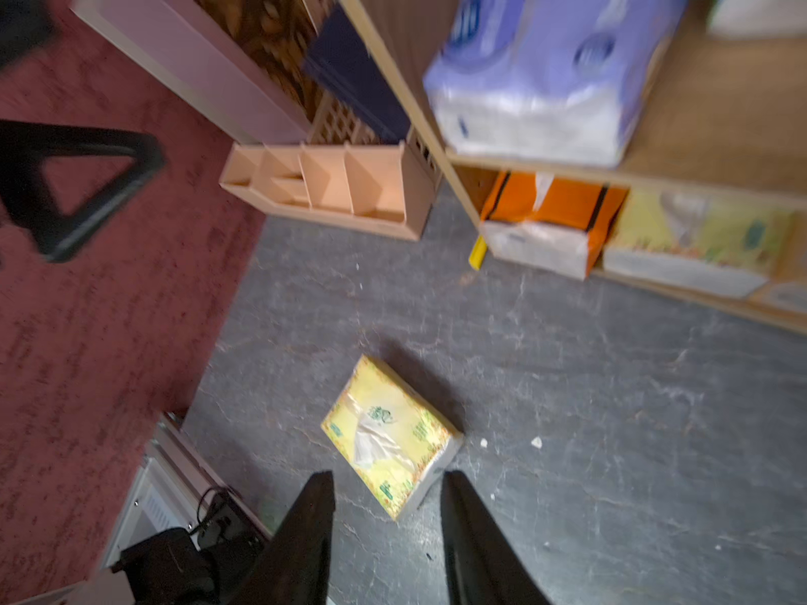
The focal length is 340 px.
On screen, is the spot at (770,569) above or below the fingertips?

below

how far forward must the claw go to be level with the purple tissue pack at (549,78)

118 mm

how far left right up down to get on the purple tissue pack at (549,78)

75 mm to the right, then 102 mm up

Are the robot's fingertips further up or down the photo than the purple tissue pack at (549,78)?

down

